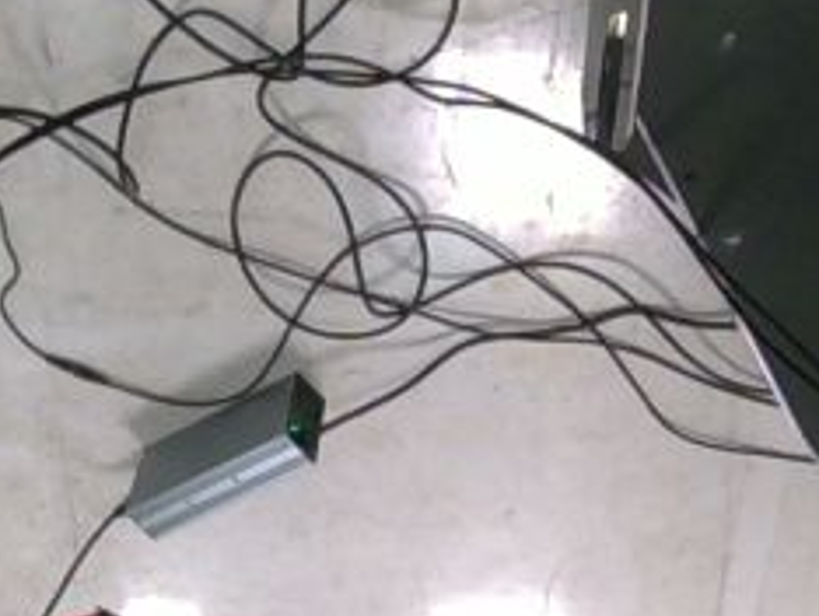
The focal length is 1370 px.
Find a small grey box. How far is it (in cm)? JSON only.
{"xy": [225, 460], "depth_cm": 133.7}
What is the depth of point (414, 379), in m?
1.407
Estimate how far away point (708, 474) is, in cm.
149.1
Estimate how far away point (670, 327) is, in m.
1.372
